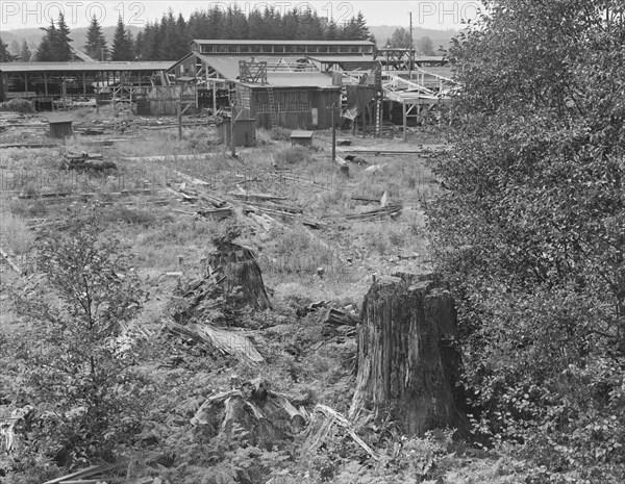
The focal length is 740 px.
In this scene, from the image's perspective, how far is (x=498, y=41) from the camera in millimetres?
9531

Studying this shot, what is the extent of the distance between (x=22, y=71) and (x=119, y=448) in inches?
2298

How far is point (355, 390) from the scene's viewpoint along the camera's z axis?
852cm

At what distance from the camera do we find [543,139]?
7402 mm

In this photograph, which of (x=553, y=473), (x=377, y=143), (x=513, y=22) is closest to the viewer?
(x=553, y=473)

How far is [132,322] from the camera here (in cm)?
1170

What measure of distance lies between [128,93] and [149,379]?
59.5 metres

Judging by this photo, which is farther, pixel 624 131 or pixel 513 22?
pixel 513 22

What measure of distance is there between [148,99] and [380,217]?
127 ft

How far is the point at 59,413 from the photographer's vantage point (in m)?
7.49

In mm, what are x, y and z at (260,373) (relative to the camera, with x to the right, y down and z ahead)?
(-691, 1758, 9852)

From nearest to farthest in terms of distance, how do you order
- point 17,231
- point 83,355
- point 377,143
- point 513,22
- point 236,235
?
point 83,355 < point 513,22 < point 236,235 < point 17,231 < point 377,143

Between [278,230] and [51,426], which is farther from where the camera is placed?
[278,230]

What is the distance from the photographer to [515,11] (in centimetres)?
920

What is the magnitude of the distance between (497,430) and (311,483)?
2364 millimetres

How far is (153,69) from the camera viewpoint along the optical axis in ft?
217

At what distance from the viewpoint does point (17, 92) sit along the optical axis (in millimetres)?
62594

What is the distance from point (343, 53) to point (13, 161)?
44380 mm

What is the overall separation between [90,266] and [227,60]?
172ft

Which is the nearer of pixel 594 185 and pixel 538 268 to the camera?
pixel 594 185

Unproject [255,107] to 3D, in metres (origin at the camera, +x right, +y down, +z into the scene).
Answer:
(-3.46, -8.19, 44.81)

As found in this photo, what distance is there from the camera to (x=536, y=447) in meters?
6.59

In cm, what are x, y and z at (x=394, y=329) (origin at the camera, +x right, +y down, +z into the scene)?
(89, 96, 804)
